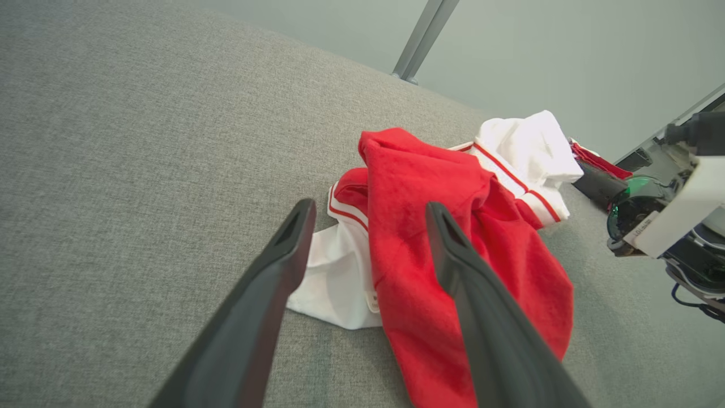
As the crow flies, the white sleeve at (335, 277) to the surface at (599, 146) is 1.195 metres.
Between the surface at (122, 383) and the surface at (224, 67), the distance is 0.254 metres.
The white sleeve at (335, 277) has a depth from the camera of 0.179 metres.
